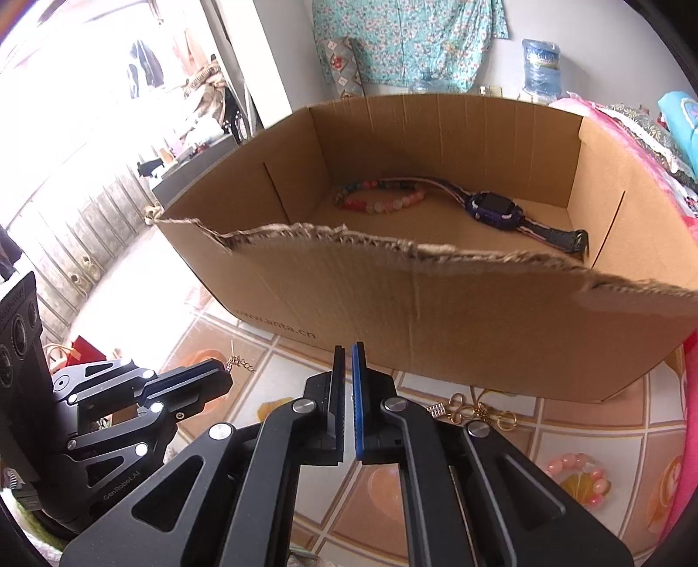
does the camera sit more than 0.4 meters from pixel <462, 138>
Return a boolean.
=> False
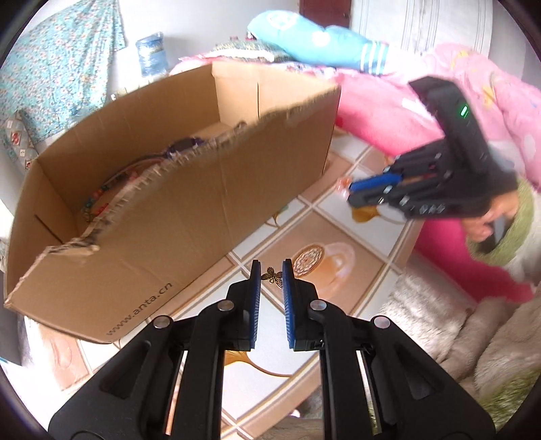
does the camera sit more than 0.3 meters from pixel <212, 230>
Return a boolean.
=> False
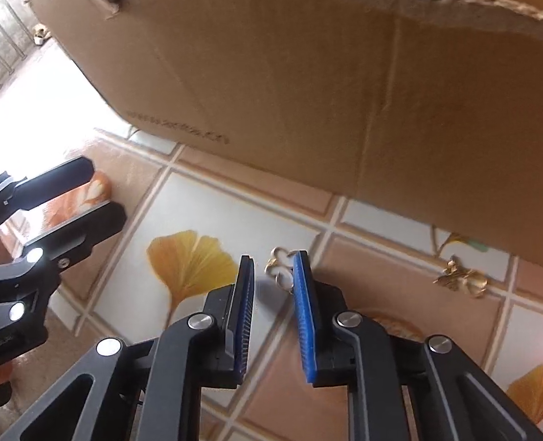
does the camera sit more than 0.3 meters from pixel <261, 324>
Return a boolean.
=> False
